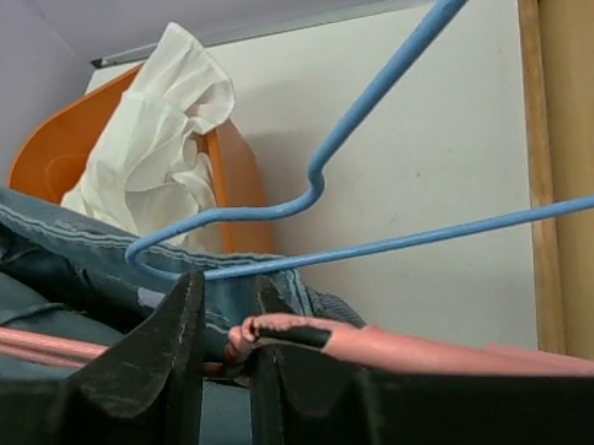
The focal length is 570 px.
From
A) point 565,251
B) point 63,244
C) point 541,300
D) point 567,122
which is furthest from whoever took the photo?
point 567,122

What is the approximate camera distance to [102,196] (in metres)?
0.539

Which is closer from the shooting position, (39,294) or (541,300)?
(39,294)

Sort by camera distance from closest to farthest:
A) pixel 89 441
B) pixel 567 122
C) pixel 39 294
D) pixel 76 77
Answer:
pixel 89 441
pixel 39 294
pixel 567 122
pixel 76 77

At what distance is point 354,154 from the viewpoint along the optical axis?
65.6 centimetres

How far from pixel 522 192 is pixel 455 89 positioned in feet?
0.486

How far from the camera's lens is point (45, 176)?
2.215 feet

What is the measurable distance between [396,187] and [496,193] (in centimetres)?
9.8

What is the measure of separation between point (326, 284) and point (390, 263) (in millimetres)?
68

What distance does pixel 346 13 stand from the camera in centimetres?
76.7

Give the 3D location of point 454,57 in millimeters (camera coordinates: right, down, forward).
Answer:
(175, -186, 661)

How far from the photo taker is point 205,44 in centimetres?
87.6

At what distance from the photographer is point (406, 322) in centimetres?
54.4

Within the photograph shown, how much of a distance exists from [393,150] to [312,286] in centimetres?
17.4

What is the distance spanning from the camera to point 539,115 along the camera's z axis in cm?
53.4

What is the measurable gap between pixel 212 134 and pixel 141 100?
7.7 centimetres

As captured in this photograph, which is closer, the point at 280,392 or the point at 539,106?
the point at 280,392

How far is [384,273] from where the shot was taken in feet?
1.887

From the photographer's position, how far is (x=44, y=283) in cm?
27.5

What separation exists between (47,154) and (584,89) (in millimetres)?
591

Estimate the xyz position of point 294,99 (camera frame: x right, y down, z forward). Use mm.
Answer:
(-4, -158, 735)

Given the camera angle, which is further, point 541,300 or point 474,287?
point 474,287

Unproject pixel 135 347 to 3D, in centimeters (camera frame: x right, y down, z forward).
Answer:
(-2.6, 2.0, 9.2)
